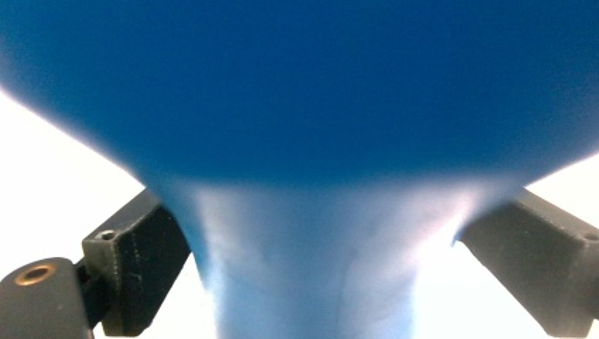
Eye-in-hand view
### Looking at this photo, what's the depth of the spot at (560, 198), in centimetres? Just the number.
19.2

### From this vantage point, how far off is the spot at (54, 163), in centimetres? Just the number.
22.7

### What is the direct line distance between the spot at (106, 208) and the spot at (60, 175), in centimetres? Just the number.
5.7

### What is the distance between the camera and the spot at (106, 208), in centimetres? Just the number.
19.3

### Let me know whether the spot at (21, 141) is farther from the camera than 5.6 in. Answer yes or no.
yes

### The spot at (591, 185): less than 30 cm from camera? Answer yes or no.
yes

